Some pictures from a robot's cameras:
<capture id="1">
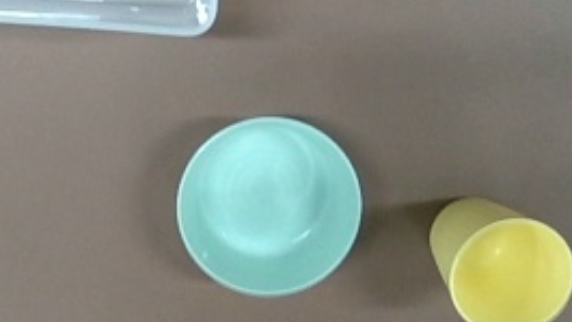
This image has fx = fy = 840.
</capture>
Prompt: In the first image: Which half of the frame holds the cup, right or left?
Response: right

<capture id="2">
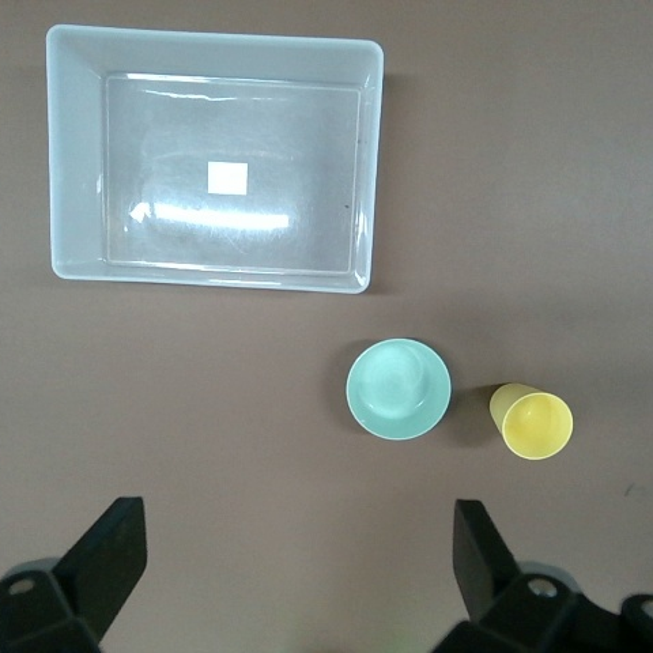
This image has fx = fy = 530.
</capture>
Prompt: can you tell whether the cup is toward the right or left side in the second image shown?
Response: right

